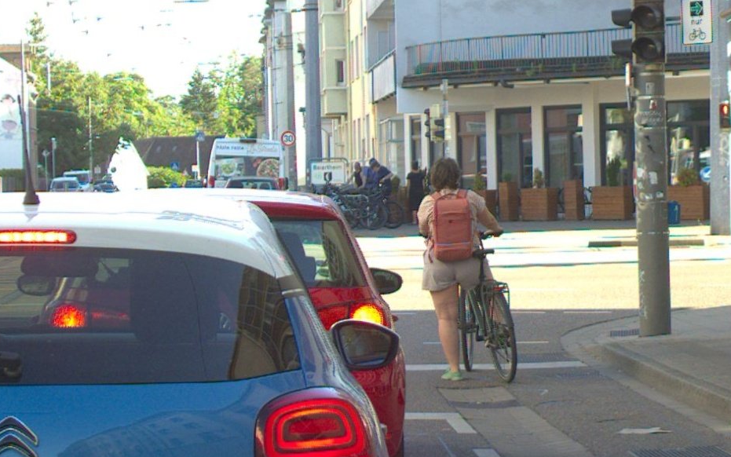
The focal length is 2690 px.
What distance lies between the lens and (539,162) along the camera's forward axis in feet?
240

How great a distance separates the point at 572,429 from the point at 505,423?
626 millimetres

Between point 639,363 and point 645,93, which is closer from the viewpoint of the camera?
point 639,363

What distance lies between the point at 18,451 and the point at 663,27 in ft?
228

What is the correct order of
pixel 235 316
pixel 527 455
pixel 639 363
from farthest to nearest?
pixel 639 363 → pixel 527 455 → pixel 235 316

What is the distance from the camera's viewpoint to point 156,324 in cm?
586

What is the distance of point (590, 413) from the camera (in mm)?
17620

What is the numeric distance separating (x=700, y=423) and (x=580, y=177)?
5913cm

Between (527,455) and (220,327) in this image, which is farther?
(527,455)

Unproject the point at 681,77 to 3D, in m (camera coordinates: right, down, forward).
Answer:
(8.09, -3.85, 68.86)

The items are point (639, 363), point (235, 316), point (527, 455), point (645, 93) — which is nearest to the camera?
point (235, 316)

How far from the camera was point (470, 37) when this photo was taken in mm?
73909

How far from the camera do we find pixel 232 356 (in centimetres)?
569

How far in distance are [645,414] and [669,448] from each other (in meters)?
1.95

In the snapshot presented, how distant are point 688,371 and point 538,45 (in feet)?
182

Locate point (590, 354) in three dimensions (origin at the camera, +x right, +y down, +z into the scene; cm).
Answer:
(190, 106, 2272)

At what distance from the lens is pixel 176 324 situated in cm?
588

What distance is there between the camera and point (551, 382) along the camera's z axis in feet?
66.1

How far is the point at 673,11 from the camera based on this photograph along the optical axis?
74155 mm

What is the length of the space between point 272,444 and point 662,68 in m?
60.4

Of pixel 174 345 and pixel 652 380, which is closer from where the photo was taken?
pixel 174 345

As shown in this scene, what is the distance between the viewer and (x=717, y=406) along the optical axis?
17342 millimetres

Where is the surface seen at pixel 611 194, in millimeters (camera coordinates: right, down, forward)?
(6435, -880, 70419)
